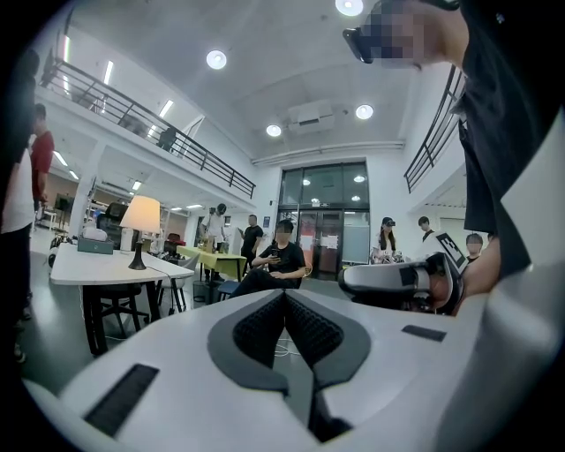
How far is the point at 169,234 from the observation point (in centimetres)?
285.5

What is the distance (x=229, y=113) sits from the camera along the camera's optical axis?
3.776 meters

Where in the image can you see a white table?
(104,271)

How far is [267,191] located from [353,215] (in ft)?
11.575

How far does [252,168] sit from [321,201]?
11.494 ft

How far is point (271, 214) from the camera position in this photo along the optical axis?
530.1 cm

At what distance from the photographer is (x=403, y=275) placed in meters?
0.103

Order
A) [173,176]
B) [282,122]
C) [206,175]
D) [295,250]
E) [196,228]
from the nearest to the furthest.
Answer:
[295,250], [173,176], [206,175], [282,122], [196,228]

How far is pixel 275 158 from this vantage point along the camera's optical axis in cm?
535.2

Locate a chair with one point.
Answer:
(307, 269)

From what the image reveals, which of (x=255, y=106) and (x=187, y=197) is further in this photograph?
(x=187, y=197)

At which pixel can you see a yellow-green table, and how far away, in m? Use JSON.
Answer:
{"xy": [218, 258], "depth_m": 1.601}

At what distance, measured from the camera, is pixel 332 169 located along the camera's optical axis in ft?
16.434

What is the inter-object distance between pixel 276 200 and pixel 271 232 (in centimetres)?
133.7

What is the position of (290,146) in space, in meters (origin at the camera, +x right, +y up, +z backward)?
(0.336, 3.285, -5.066)

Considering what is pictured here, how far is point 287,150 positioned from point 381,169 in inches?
145.75

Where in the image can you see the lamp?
(140, 218)

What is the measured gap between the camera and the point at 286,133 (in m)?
4.611

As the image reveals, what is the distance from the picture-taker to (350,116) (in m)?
3.504

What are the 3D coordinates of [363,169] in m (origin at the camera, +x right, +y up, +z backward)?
(3.103, 2.172, -4.491)

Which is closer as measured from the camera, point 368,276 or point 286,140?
point 368,276
